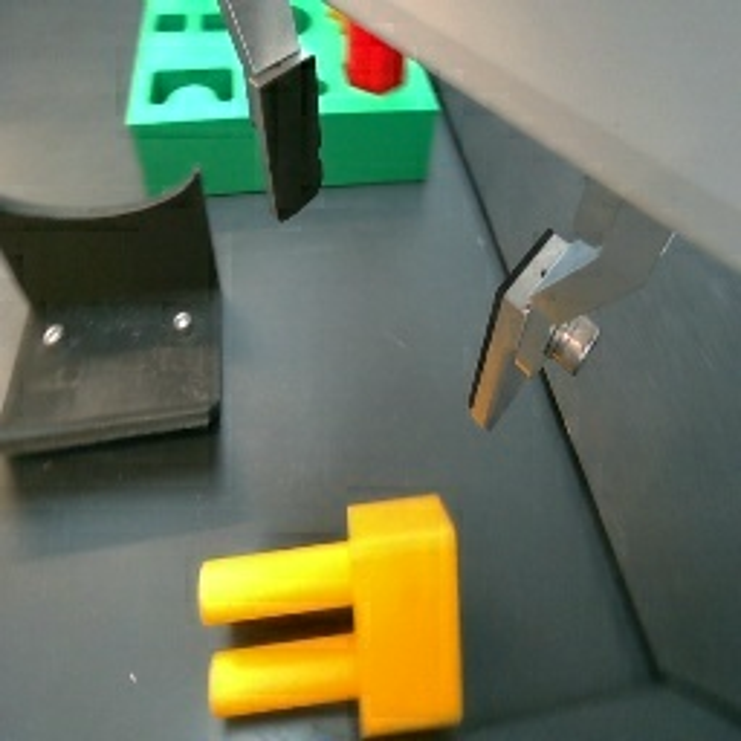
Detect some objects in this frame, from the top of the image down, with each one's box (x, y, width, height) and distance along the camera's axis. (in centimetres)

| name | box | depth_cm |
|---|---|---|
| green block with holes | [127, 0, 313, 194] | 32.5 |
| red plastic peg | [347, 23, 58, 70] | 34.2 |
| black curved bracket | [0, 177, 220, 277] | 28.5 |
| yellow two-pronged plug | [200, 495, 263, 240] | 17.0 |

